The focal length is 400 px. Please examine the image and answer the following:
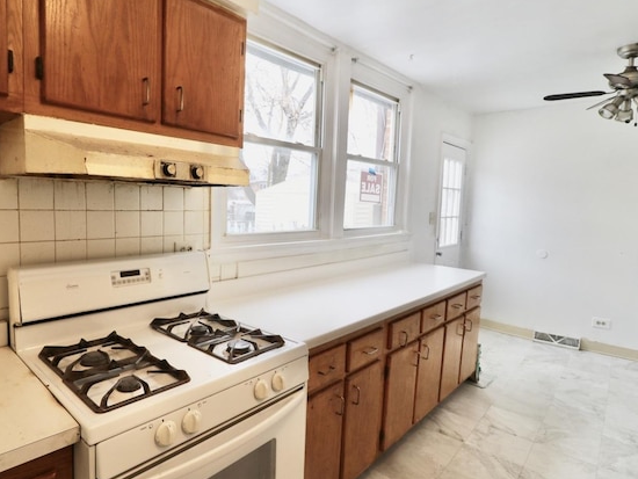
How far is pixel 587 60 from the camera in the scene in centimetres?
275

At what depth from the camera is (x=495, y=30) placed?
7.64 feet

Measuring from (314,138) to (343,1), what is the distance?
0.77 m

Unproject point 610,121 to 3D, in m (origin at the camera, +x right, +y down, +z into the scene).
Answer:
(2.66, -1.08, 3.69)

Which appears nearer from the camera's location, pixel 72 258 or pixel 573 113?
pixel 72 258

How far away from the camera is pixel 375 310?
1.88 m

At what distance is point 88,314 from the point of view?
135cm

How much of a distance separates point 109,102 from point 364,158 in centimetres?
203

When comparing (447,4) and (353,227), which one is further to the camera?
(353,227)

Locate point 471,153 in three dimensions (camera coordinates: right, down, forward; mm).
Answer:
(1734, -977, 4567)

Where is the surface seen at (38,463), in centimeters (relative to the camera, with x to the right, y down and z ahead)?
(-60, 48, 85)

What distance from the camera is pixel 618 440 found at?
2.46 metres

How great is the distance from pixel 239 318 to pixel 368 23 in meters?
1.79

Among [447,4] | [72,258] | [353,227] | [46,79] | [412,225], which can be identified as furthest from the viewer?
[412,225]

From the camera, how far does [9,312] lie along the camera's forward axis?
4.11 feet

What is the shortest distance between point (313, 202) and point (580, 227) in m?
2.95

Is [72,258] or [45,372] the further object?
[72,258]

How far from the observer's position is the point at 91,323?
4.46ft

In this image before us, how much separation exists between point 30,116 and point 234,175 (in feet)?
1.95

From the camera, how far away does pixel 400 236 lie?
3.33 meters

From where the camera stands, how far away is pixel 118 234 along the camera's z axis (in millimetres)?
1543

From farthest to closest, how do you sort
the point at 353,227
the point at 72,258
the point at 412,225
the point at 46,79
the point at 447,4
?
the point at 412,225
the point at 353,227
the point at 447,4
the point at 72,258
the point at 46,79

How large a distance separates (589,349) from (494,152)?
2.21m
